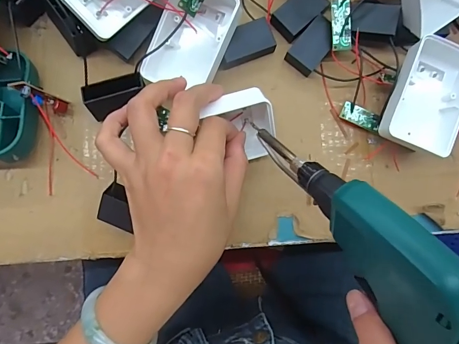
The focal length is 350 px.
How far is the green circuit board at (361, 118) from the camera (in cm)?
31.2
